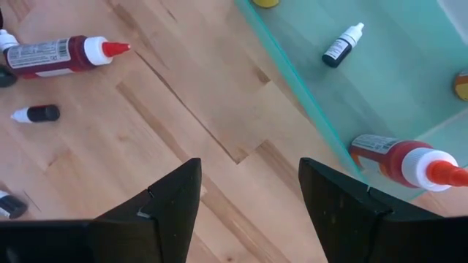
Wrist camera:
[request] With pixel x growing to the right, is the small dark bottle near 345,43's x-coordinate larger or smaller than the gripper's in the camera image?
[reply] larger
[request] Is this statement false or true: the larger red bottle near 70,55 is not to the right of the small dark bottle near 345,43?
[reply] true
